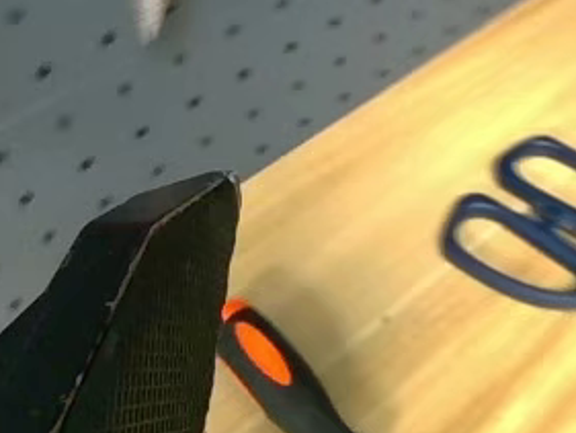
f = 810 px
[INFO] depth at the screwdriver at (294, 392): 30.4 centimeters.
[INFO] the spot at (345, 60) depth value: 37.8 centimeters.
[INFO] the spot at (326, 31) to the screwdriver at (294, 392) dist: 15.7 centimeters.
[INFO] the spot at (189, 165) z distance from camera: 36.3 centimeters.
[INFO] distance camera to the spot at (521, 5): 43.0 centimeters.
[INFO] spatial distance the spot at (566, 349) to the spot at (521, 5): 20.8 centimeters.
